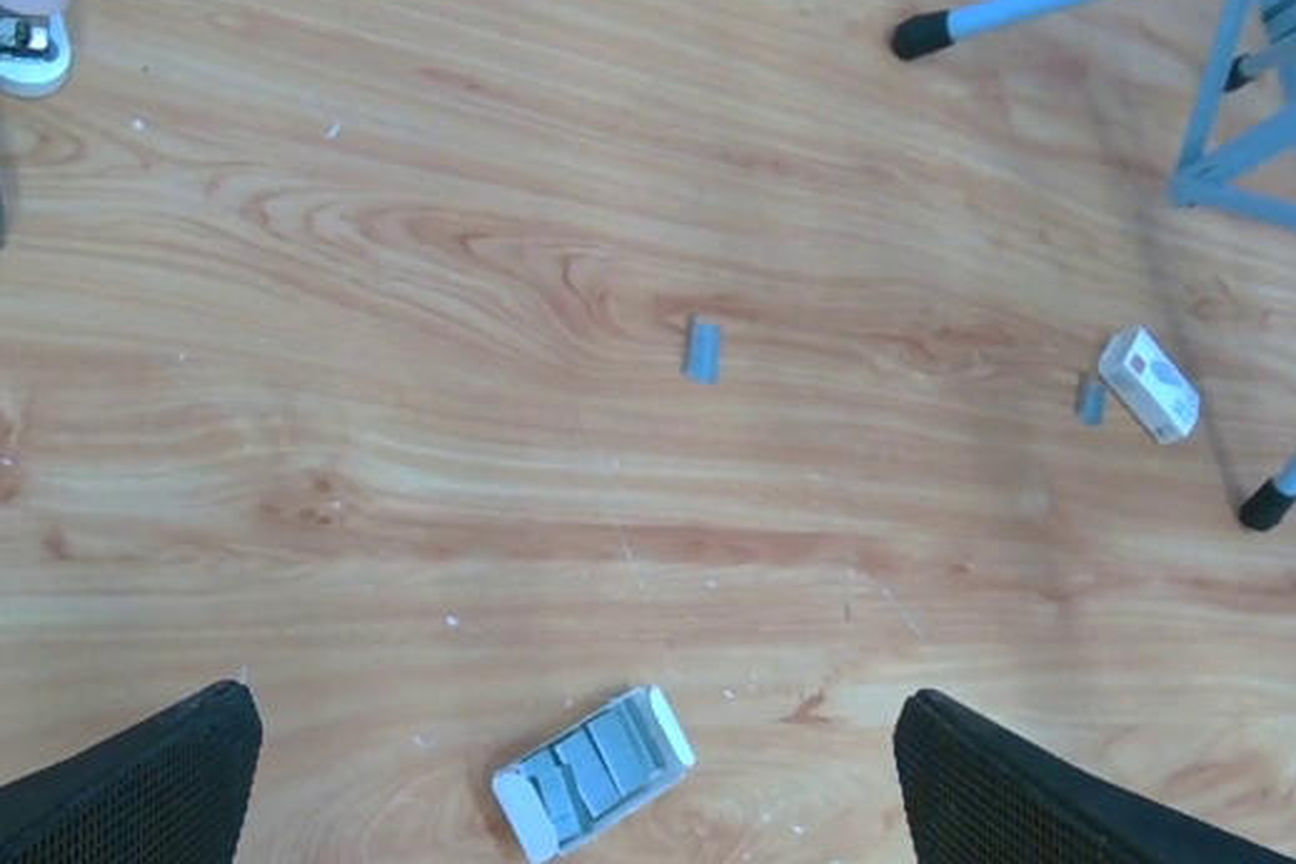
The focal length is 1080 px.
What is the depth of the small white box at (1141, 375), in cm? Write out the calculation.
True span ≈ 6.2 cm
Edge pixels: (1112, 341), (1190, 432)
Apparent span = √((1190 - 1112)² + (432 - 341)²) = 120 px
Depth = focal length · true span / apparent span = 1080 · 6.2 / 120 = 55.8 cm
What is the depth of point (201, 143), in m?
0.34
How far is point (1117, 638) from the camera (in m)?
0.50
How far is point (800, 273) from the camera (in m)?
0.46
